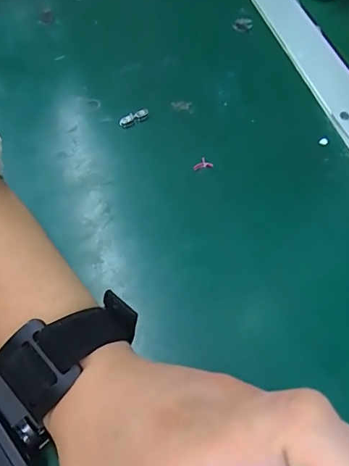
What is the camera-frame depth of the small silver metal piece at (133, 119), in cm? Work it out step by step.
Edges: (118, 124), (148, 112)
True size across the line of sight: about 2.6 cm
Size in pixels = sqrt((148 - 118)^2 + (124 - 112)^2) = 32 px
Focal length: about 420 px
Distance from the camera = focal length * true size / size in pixels = 420 * 2.6 / 32 = 34.1 cm
